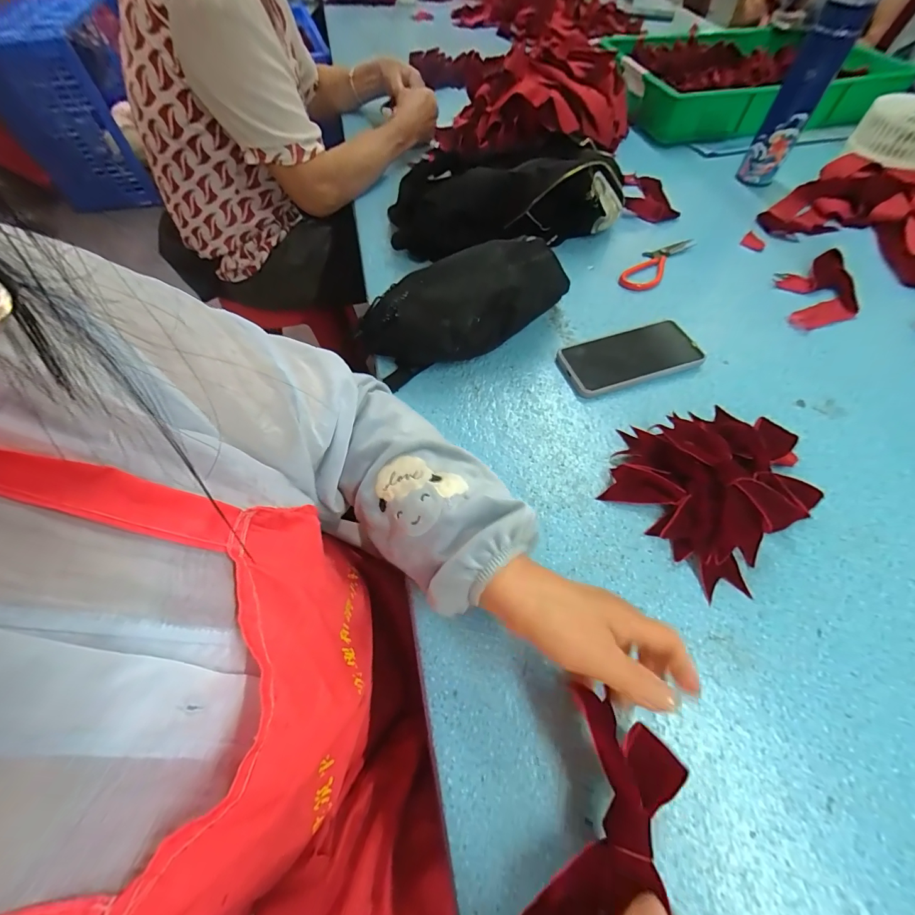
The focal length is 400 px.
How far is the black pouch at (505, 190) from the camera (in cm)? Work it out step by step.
Edges: (388, 210), (623, 181)
Real size parallel to the image plane ≈ 36.6 cm
Apparent size = √((623 - 388)² + (210 - 181)²) = 237 px
Depth = focal length · real size / apparent size = 400 · 36.6 / 237 = 61.8 cm
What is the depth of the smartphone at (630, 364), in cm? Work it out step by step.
Edges: (565, 377), (691, 339)
Real size parallel to the image plane ≈ 16.1 cm
Apparent size = √((691 - 565)² + (377 - 339)²) = 132 px
Depth = focal length · real size / apparent size = 400 · 16.1 / 132 = 48.8 cm
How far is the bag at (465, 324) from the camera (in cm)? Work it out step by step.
Edges: (364, 349), (560, 265)
Real size parallel to the image plane ≈ 25.9 cm
Apparent size = √((560 - 364)² + (349 - 265)²) = 213 px
Depth = focal length · real size / apparent size = 400 · 25.9 / 213 = 48.6 cm
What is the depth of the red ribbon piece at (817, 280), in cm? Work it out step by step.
Edges: (788, 319), (855, 293)
Real size parallel to the image plane ≈ 10.0 cm
Apparent size = √((855 - 788)² + (319 - 293)²) = 72 px
Depth = focal length · real size / apparent size = 400 · 10.0 / 72 = 55.6 cm
